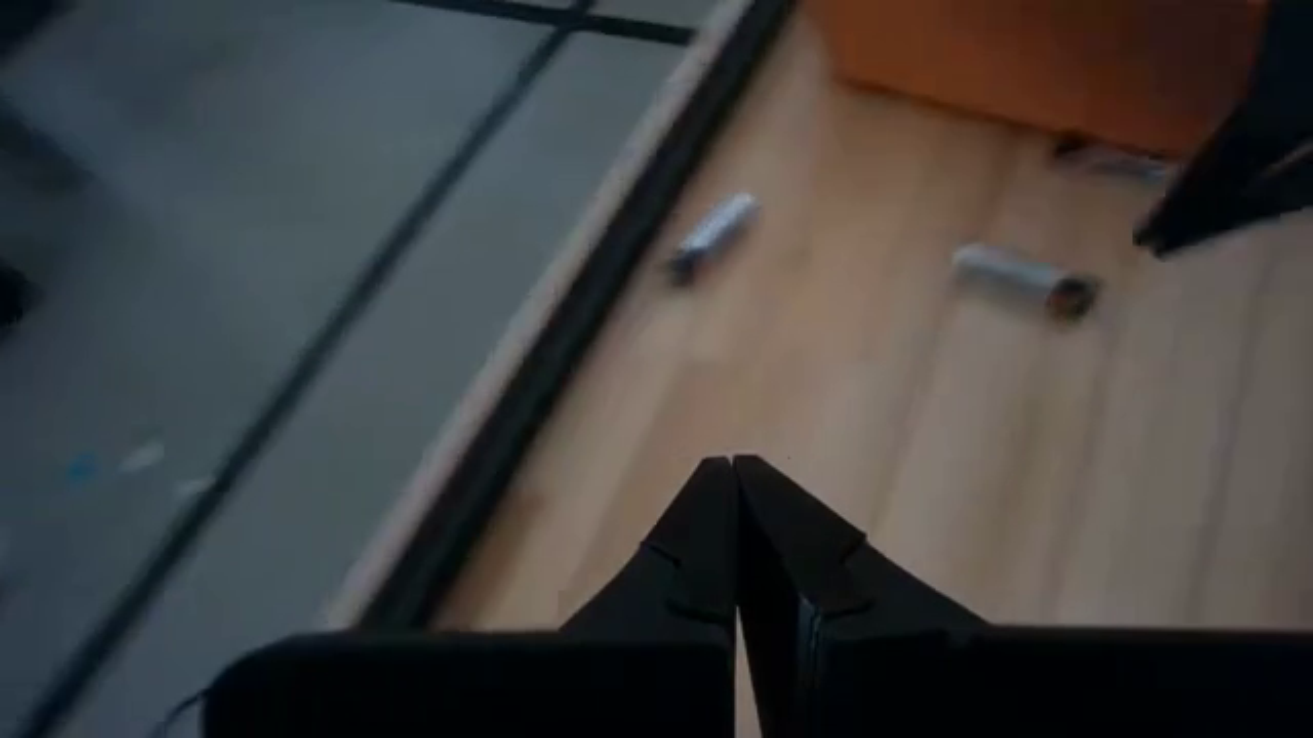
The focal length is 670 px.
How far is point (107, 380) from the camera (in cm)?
152.2
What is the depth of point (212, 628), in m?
1.189
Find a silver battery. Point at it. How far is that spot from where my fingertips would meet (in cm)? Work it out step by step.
Where the fingertips would meet: at (722, 491), depth ≈ 11.0 cm
Silver battery: at (731, 214), depth ≈ 29.0 cm
Ahead = object depth - fingertip depth = 29.0 - 11.0 = 18.0 cm
Right of the fingertips ≈ 2.1 cm
Down from the fingertips ≈ -9.0 cm
Total distance = √(ahead² + right² + down²) = √(18.0² + 2.1² + (-9.0)²) = 20.2 cm
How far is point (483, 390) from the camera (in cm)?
27.0
